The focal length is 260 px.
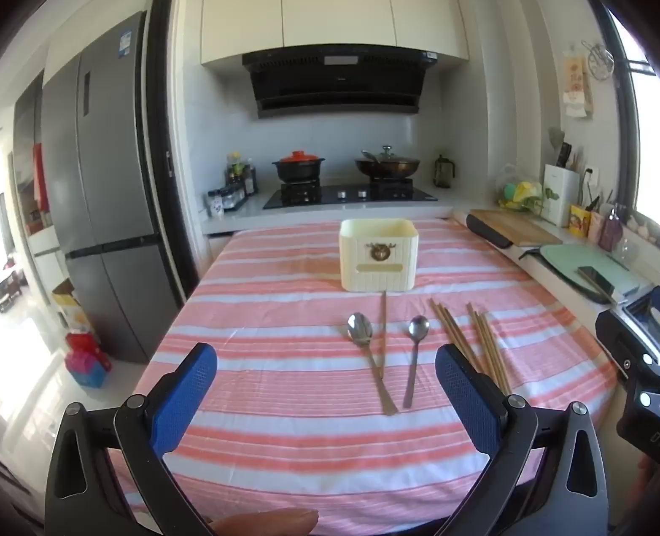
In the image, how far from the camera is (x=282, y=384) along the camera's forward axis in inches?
13.42

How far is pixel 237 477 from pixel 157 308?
1096 mm

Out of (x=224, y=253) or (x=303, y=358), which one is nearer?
(x=303, y=358)

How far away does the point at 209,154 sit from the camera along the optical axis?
100.8 cm

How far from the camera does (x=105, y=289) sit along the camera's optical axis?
981mm

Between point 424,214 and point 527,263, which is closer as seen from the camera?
point 527,263

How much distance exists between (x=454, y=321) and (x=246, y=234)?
751 millimetres

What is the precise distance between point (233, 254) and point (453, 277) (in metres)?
0.617

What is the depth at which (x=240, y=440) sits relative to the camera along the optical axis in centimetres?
25.2

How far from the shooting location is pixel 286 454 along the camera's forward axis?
0.239 metres

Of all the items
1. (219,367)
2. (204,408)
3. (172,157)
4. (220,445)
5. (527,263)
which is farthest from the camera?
(172,157)

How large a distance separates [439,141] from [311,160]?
33.11 inches

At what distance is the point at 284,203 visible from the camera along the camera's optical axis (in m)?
1.073

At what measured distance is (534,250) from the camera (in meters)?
0.538

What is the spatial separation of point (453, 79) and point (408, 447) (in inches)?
61.73

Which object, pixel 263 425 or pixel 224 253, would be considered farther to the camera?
pixel 224 253

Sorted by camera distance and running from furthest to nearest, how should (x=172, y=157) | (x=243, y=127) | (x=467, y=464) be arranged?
(x=243, y=127) → (x=172, y=157) → (x=467, y=464)

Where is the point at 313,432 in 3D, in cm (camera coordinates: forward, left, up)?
(26.9, 1.8, -19.8)

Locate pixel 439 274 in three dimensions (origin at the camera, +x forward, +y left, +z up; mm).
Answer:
(588, -262, -15)

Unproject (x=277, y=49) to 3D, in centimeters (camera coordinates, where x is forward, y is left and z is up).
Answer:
(80.2, 21.7, 93.6)

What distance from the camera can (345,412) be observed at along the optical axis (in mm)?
295

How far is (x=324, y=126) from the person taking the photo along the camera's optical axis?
130.6 cm

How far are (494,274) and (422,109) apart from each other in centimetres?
117.8
